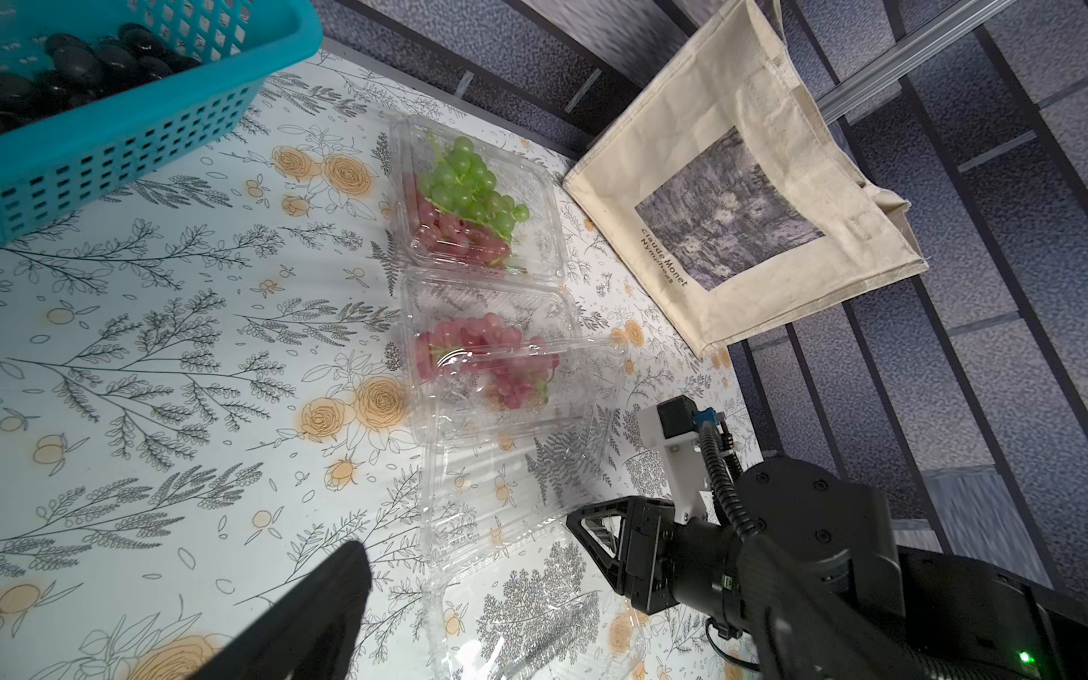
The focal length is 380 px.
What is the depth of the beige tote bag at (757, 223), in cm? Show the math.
Real span ≈ 34.6 cm
Endpoints: (651, 82), (821, 308)
Span in the image = √((821 - 651)² + (308 - 82)²) = 283 px
Depth = focal length · real span / span in the image = 380 · 34.6 / 283 = 46.5 cm
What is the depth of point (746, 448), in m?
0.65
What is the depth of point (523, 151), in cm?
51.8
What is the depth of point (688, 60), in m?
0.41
